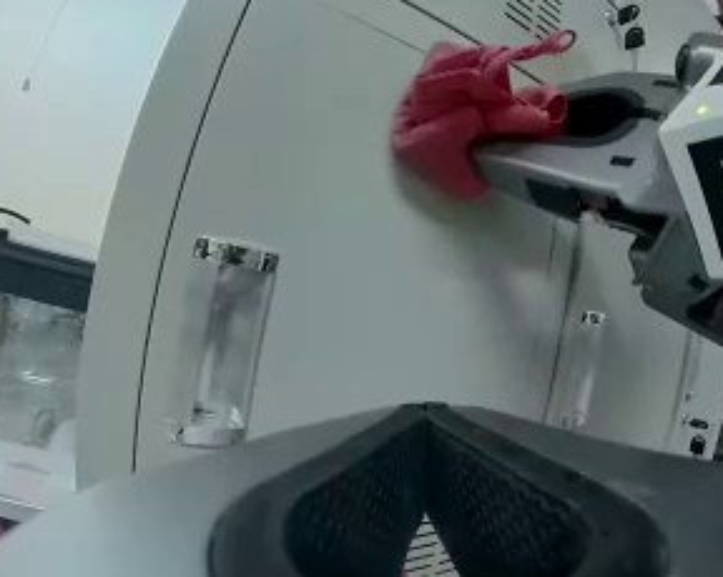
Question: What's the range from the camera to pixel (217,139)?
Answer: It's 17.9 cm away.

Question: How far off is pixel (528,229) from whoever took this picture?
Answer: About 26.5 cm.

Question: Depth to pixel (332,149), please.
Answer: Looks like 20.3 cm.

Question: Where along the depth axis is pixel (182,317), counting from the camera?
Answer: Its depth is about 18.5 cm.

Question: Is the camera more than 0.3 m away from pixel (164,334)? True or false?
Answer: false

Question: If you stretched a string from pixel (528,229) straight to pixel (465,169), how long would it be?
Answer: Looks like 9.0 cm.

